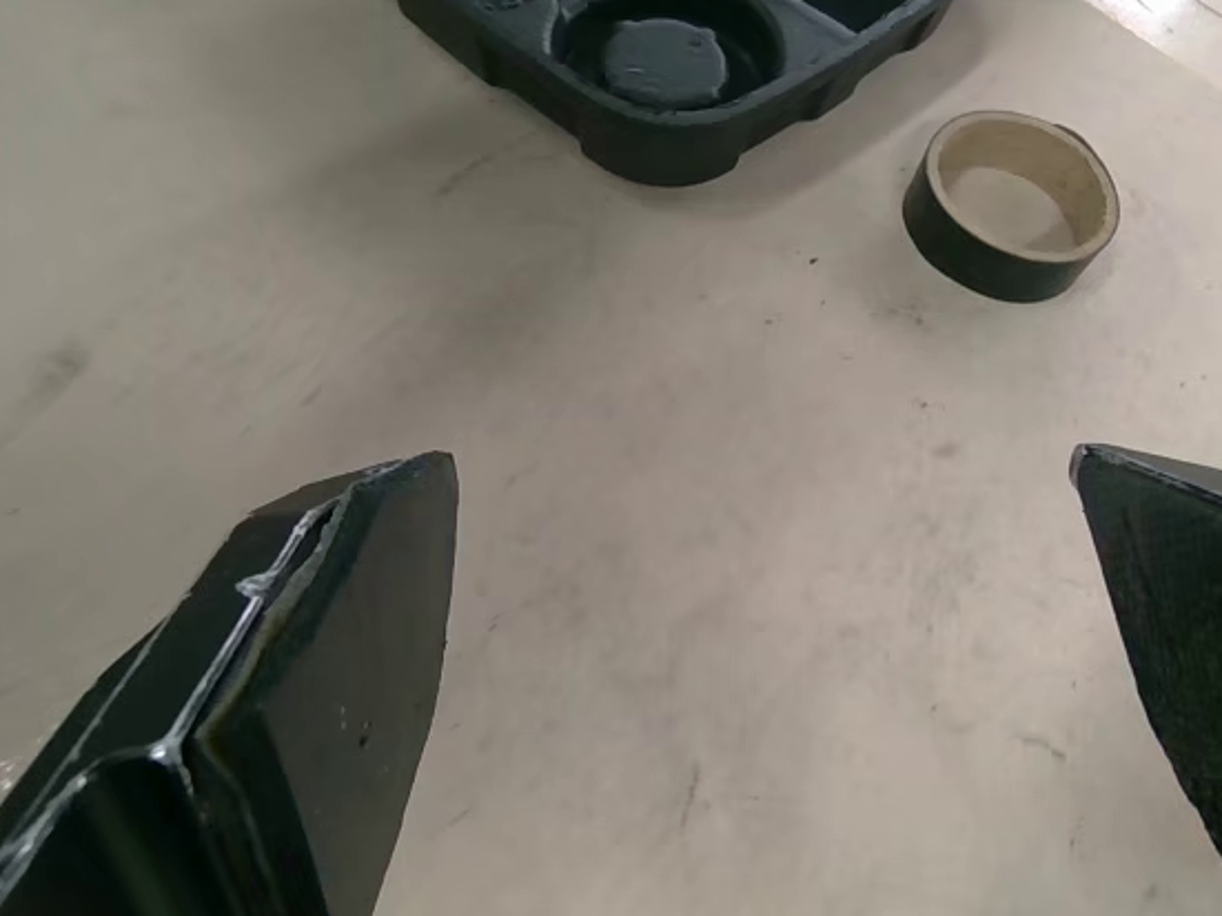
I'm curious how wide the tape roll is.
A. 5.0 cm
B. 8.1 cm
C. 3.1 cm
D. 13.1 cm
-> A
Please estimate how far the black tool case at (684, 5) lies from the tape roll at (1003, 267).
A. 21.5 cm
B. 6.0 cm
C. 3.2 cm
D. 11.4 cm
-> D
